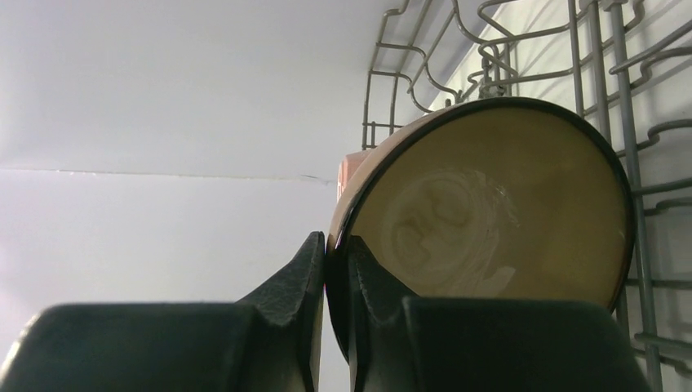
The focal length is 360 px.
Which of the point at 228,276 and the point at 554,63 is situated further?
the point at 228,276

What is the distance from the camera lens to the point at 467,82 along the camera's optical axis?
35.2cm

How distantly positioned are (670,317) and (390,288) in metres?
0.13

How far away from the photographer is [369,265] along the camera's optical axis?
0.341 feet

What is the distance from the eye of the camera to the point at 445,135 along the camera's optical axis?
0.14 m

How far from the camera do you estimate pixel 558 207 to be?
15.2 centimetres

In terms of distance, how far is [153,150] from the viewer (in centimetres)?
73.0

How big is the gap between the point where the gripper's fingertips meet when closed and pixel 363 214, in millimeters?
17

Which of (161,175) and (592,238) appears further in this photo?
(161,175)

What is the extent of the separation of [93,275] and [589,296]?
3.202 ft

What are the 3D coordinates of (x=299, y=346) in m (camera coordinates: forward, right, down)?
(0.063, -0.008, 0.027)

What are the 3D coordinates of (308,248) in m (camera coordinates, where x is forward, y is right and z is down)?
(0.120, -0.012, 0.018)

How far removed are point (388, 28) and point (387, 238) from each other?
28.0 centimetres

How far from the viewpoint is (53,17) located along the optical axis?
0.37 metres

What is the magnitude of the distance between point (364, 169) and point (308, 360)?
0.08 meters

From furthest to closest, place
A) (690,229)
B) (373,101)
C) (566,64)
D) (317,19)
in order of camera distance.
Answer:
(373,101)
(317,19)
(566,64)
(690,229)

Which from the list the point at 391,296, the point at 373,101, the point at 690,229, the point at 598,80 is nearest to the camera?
the point at 391,296

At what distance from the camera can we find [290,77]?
45.9 cm

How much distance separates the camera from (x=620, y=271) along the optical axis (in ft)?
0.48

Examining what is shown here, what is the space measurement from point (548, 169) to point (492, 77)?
0.18m

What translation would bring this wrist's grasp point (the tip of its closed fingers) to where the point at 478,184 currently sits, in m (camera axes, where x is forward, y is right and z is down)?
(0.003, 0.061, -0.023)

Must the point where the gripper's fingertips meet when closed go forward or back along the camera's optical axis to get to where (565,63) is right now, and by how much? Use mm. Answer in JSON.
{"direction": "forward", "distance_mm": 62}

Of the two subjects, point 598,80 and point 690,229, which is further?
point 598,80

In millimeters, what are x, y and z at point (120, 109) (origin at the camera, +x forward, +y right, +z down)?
(561, -357, -137)

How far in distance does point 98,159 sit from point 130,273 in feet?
0.90

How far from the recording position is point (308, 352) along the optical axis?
77mm

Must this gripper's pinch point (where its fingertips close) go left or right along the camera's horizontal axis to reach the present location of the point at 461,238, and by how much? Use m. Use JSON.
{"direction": "right", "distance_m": 0.056}
